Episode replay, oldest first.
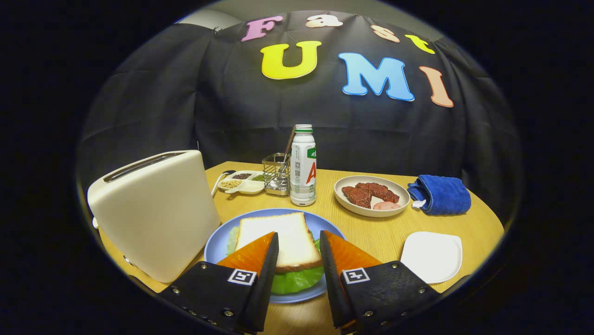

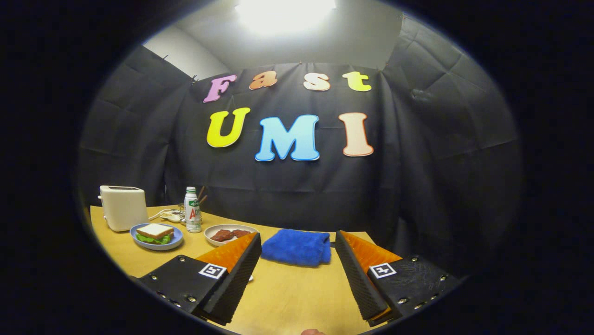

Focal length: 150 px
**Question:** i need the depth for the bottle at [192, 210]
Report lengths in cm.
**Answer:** 45.0

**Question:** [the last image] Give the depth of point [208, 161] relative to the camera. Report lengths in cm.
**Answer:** 85.0

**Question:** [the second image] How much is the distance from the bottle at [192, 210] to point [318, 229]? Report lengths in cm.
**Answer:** 59.9

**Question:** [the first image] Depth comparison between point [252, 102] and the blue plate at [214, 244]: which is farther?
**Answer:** point [252, 102]

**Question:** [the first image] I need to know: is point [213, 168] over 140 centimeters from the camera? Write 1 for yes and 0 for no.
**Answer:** 0

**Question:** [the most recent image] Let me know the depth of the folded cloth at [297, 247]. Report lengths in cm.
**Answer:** 36.3

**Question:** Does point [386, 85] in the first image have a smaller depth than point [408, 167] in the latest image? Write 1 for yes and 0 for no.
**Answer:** 1

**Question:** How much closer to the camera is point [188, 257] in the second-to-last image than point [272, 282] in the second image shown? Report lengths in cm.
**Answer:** 9.6

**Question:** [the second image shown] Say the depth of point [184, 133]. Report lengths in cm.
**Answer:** 91.5

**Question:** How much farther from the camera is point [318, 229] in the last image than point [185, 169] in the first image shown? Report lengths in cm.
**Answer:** 56.4

